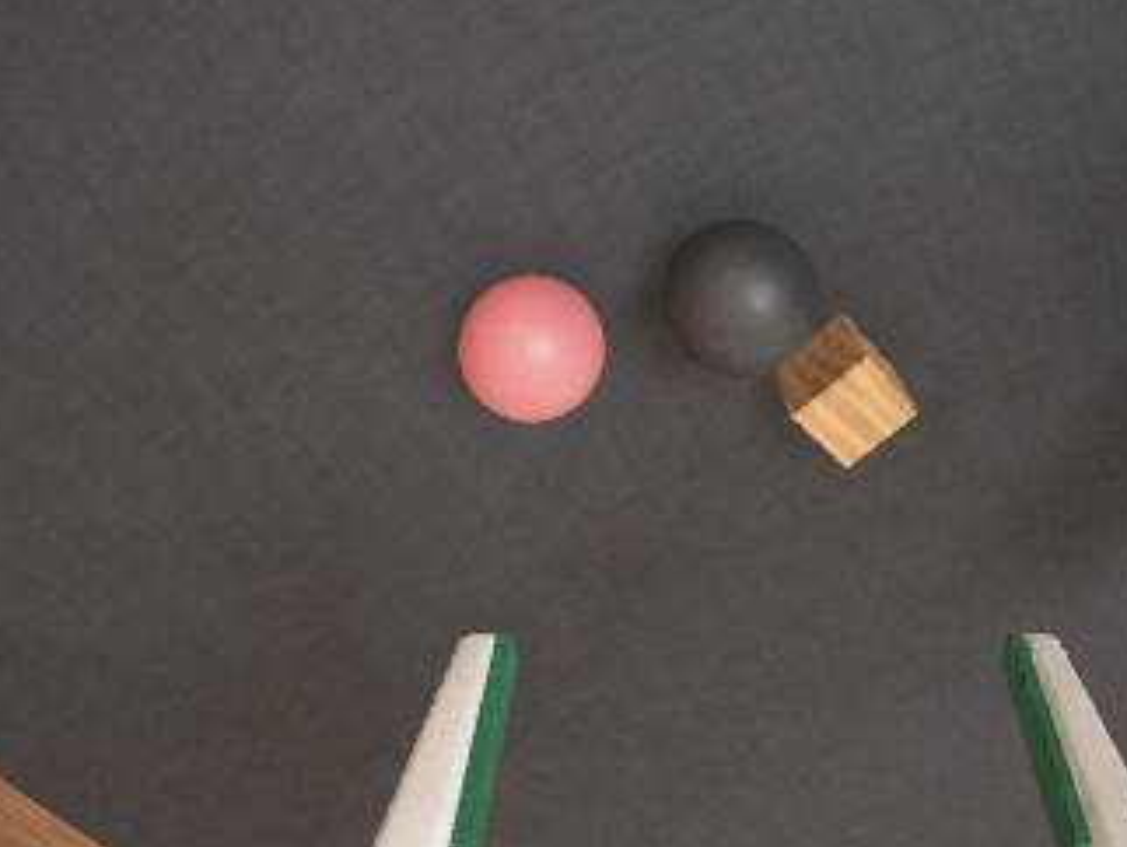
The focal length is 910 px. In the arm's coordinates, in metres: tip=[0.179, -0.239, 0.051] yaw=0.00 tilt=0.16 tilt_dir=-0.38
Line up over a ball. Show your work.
Ball: at (740, 299)
Where the gripper would land: (668, 287)
Error right in the picture ≈ 0.016 m
Error up in the picture ≈ 0.003 m
Picture right, in the arm's axes = (cos(yaw), sin(yaw)) = (cos(0.00), sin(0.00)) = (1.000, 0.000)
Picture up, in the arm's axes = (-sin(yaw), cos(yaw)) = (0.000, 1.000)
Move = error right × picture right + error up × picture up = 0.016 × (1.000, 0.000) + 0.003 × (0.000, 1.000) = (0.016, 0.003) m
Target = tip + move = (0.179, -0.239) + (0.016, 0.003) = (0.195, -0.236) m
Distance to move = √(0.016² + 0.003²) = 0.016 m
Lined up before the move (within 0.02 m)? 0.016 < 0.02, so yes
